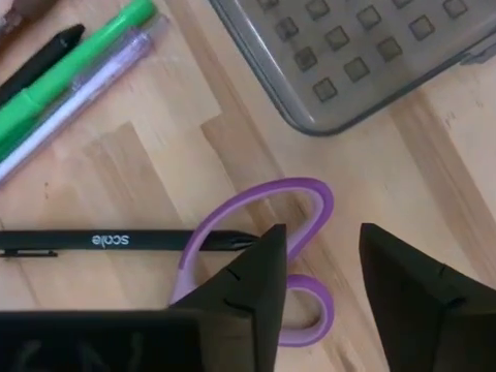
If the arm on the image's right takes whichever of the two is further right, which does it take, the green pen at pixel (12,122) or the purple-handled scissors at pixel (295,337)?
the purple-handled scissors
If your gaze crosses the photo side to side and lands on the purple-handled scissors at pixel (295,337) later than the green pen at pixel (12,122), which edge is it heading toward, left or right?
right
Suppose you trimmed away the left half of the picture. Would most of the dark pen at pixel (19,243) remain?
no
